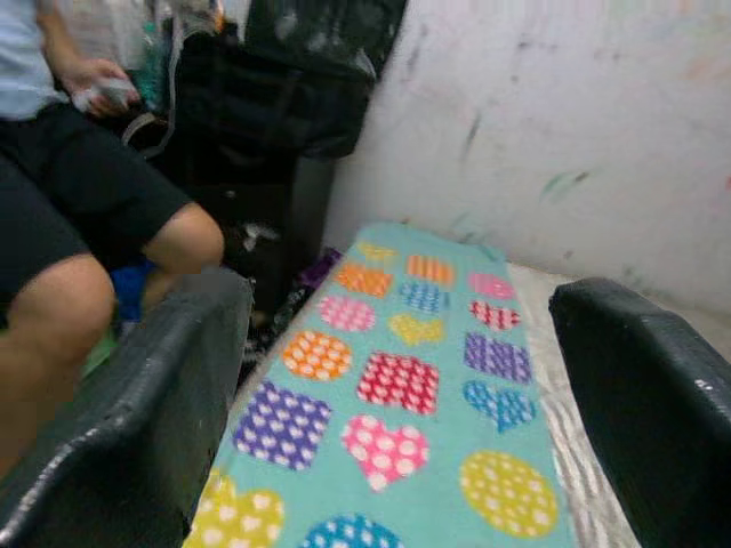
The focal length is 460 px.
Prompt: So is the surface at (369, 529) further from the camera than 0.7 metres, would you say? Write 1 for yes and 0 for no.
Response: 0

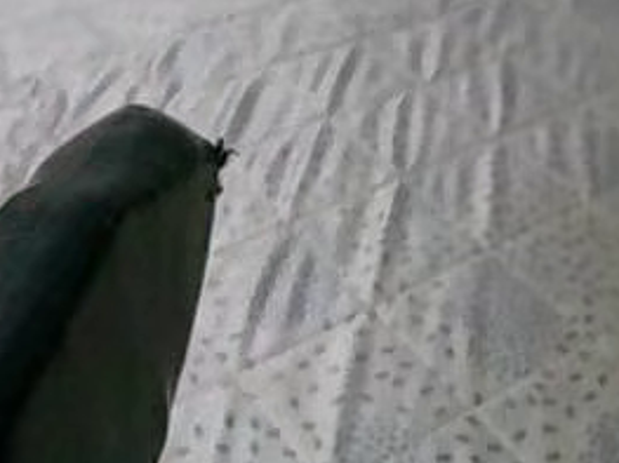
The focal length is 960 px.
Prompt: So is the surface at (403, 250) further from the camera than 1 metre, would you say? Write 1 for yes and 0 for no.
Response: 0

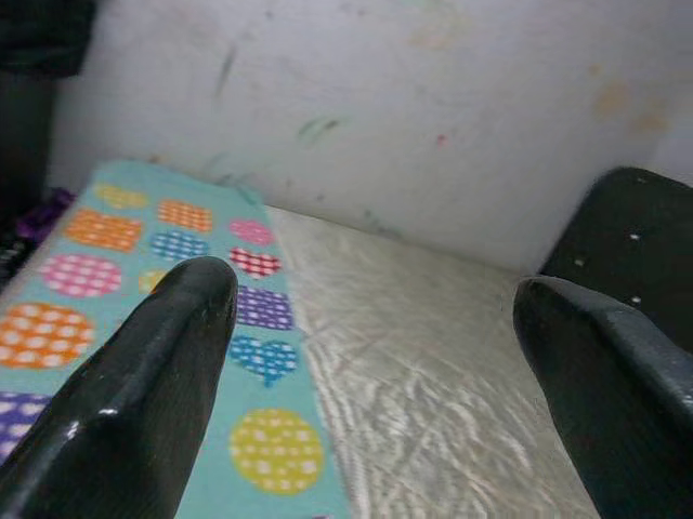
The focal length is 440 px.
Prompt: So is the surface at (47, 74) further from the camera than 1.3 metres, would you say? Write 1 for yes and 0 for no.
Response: 0

